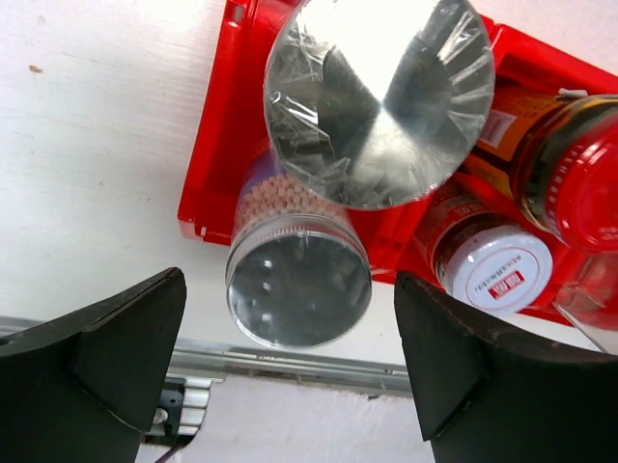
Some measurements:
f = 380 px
Q: From where this photo was taken, how far away is the point at (448,434) (mm)? Reply in plain English.
A: That's 93 mm.
Q: How far does the point at (222,401) sit from the point at (448,434) (mm)? Reply in plain English.
A: Approximately 338 mm.
Q: From the camera's point of view, is the point at (116,257) more than 700 mm away?
A: No
Q: Camera-to-point at (567,359) range (mm)? Reply in plain English.
A: About 61 mm from the camera.
Q: camera to the point at (222,401) distance pls
I need it in mm. Reply in plain English.
A: About 386 mm from the camera.
